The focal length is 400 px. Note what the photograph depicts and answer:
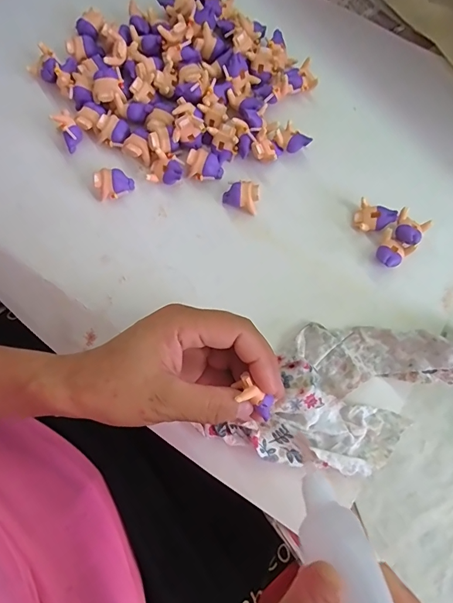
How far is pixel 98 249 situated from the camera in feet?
1.04

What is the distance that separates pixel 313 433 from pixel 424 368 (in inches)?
3.58

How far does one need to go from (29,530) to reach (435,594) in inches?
11.22

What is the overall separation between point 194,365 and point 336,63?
0.29 m

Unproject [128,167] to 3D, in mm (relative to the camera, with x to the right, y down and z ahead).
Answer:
(-82, -112, 329)

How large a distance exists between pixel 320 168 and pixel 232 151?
0.08 m

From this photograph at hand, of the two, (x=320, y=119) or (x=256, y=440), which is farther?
(x=320, y=119)

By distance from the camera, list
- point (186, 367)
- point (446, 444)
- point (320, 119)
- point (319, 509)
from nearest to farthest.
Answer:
1. point (319, 509)
2. point (186, 367)
3. point (446, 444)
4. point (320, 119)

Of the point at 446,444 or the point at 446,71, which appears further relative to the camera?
the point at 446,71

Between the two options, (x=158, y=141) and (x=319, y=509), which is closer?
(x=319, y=509)

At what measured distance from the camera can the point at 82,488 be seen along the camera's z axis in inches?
12.77

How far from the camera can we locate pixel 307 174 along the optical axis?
13.07 inches

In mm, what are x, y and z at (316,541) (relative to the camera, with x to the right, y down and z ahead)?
(43, 115, 189)

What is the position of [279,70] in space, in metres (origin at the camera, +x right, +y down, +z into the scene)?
(0.046, -0.198, 0.339)

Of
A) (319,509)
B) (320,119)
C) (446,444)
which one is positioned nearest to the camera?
(319,509)

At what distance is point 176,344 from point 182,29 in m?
0.27

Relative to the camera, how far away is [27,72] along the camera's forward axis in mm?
337

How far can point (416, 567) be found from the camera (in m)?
0.27

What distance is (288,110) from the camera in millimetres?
338

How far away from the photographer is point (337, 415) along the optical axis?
0.951 feet

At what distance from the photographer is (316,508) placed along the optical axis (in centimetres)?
19.6

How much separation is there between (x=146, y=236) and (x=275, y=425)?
17.7 centimetres

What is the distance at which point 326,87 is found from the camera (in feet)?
1.13
